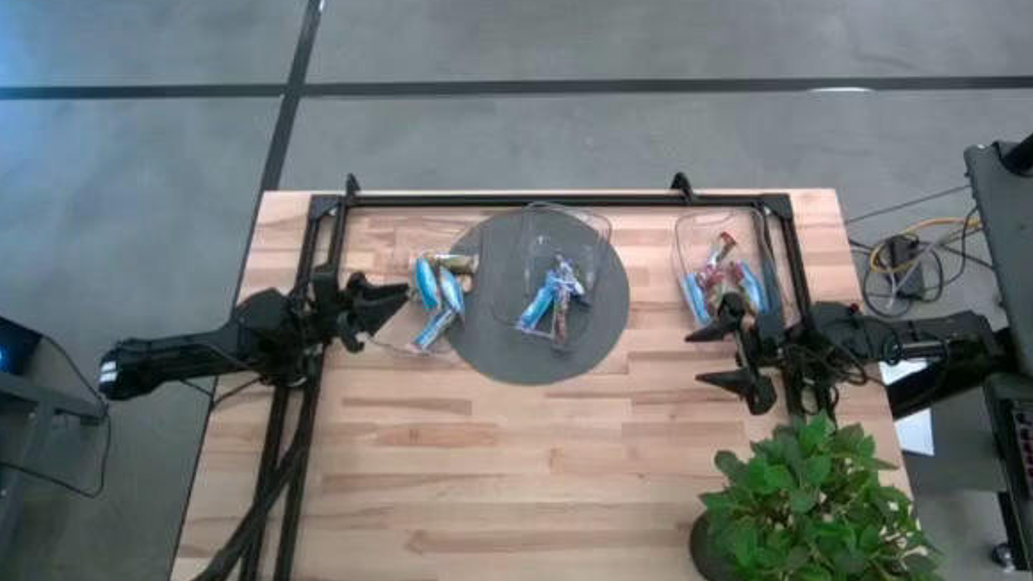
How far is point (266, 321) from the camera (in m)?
0.769
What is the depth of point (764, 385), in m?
0.800
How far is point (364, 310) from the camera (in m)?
0.837
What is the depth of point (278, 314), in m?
0.779
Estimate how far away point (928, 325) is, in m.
0.863
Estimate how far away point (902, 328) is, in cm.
86.1
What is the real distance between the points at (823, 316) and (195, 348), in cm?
91.2
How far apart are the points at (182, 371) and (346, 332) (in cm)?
32.5
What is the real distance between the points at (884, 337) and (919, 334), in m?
0.059
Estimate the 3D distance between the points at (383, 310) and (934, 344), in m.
0.844
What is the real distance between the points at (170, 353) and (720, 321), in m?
0.833
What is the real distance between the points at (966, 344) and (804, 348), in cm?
26.6
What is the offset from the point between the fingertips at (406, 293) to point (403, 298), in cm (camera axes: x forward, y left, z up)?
-2.2, 0.0, -0.8
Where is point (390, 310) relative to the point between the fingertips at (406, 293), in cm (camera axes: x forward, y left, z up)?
-2.6, 1.8, -2.6
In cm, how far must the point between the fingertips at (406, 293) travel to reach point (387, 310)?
4.5
